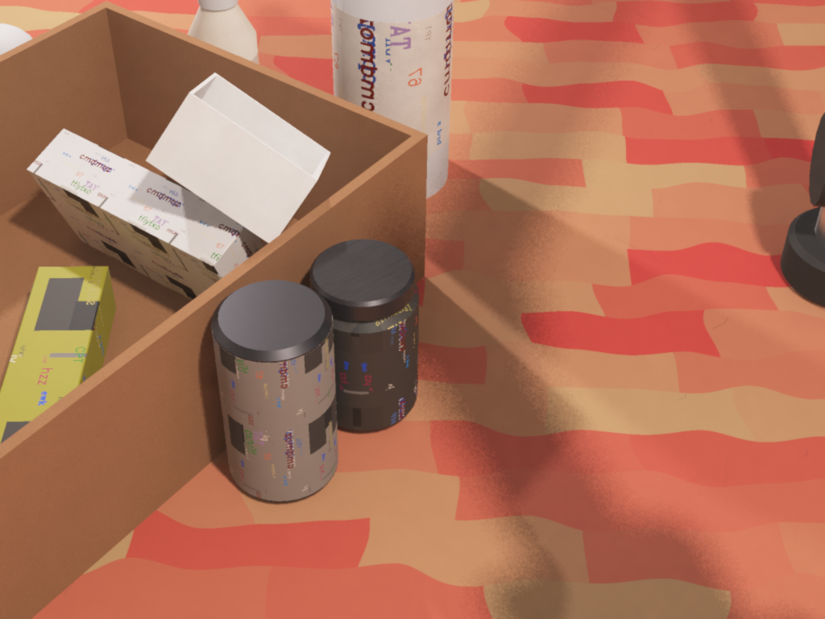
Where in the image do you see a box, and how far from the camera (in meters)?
[141,216], 0.809 meters

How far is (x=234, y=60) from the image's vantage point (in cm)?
89.2

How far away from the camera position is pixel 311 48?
114.2 centimetres

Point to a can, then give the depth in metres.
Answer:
(277, 388), 0.678 metres

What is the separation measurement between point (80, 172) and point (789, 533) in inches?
19.82

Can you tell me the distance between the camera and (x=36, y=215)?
94.6 centimetres

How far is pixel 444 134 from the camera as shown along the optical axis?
95.2 centimetres

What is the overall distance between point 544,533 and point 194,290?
290 millimetres

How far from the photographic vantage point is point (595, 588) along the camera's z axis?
0.701m

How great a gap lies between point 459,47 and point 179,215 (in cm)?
43.1

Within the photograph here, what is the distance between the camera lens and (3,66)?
2.922 ft

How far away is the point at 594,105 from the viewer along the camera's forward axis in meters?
1.076

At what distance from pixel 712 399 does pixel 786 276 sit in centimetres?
13.7

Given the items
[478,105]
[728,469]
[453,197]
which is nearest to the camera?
[728,469]

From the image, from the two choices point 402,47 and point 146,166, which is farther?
point 146,166

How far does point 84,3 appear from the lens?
47.26 inches

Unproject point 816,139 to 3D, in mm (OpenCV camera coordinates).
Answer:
(278, -116, 867)

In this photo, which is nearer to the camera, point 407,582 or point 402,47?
point 407,582

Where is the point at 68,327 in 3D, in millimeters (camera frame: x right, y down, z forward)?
(-216, 11, 791)
